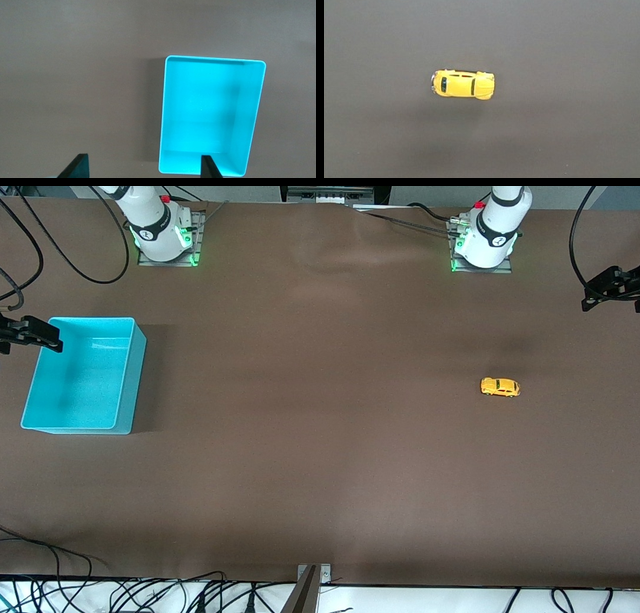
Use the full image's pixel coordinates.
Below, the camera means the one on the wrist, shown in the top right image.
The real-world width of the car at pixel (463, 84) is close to 45 millimetres.
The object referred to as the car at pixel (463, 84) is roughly 109 millimetres long.
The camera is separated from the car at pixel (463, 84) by 568 millimetres.
